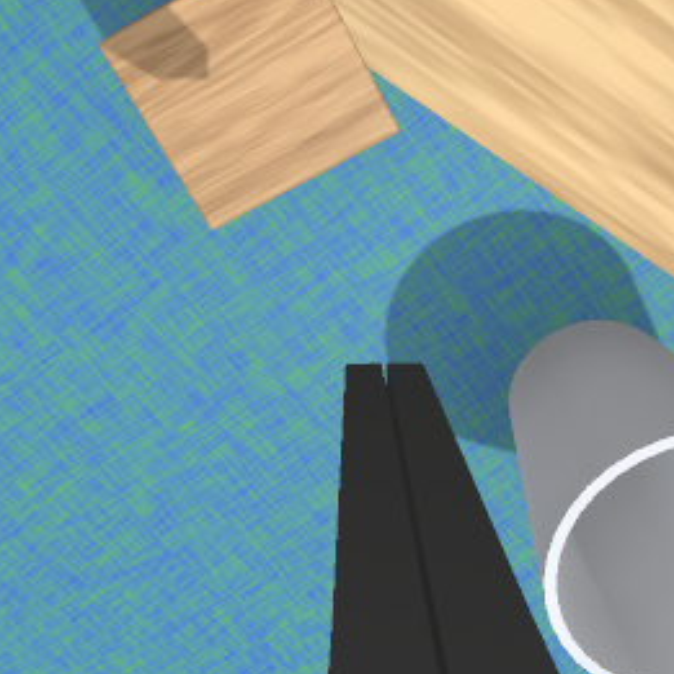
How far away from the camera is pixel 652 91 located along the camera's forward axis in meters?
0.257

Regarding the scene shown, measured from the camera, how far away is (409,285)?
0.917ft

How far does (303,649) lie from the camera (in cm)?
33.9

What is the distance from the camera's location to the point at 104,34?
24.0 cm

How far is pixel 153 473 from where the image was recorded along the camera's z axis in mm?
304

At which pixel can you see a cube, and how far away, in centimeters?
[251, 81], 19.8 centimeters

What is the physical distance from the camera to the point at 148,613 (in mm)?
329

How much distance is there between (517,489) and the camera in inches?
12.39
